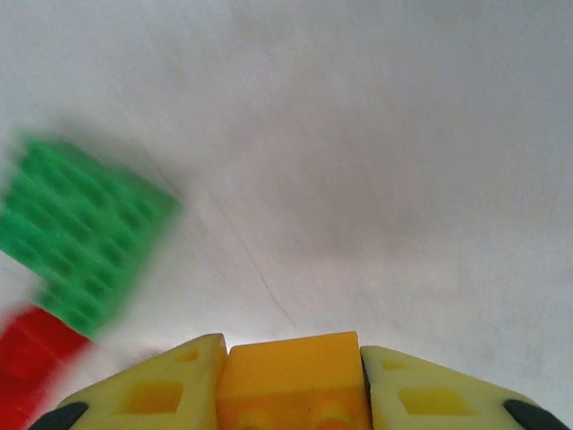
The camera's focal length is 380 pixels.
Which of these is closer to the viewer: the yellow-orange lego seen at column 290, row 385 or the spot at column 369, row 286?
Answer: The yellow-orange lego seen at column 290, row 385 is the nearer one.
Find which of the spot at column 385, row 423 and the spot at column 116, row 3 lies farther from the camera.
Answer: The spot at column 116, row 3, I'd say.
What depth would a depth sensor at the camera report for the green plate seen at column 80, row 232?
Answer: Around 0.147 metres.
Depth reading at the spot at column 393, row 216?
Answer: That's 0.148 metres.
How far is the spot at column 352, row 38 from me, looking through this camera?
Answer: 0.142 metres or so.
